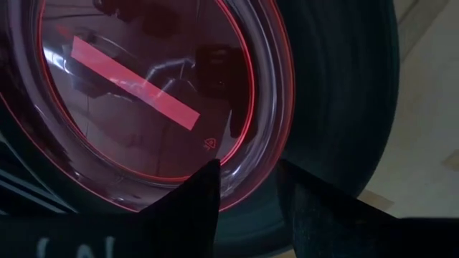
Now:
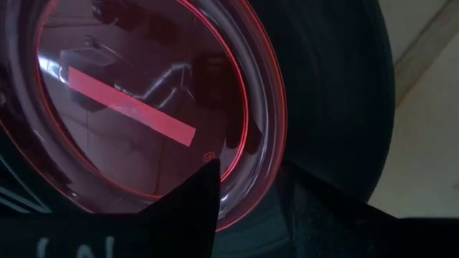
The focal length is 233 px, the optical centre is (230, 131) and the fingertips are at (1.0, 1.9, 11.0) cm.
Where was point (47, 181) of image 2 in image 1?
[47, 158]
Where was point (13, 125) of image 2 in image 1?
[15, 102]
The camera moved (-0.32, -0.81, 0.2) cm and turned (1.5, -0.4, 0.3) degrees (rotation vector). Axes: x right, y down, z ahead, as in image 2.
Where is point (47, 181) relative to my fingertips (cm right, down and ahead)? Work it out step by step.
Same point in image 1: (47, 158)
Lens distortion: small, but the parallax is too slight for a reliable depth
Depth by eye ≈ 15.1 cm
Right of the camera ≈ -12.1 cm
Down from the camera ≈ 3.3 cm
Offset = (right, down, depth) − fingertips = (-12.1, 3.3, 15.1) − (1.0, 1.9, 11.0) = (-13.1, 1.4, 4.1) cm
Would the fingertips close on that exact spot? no
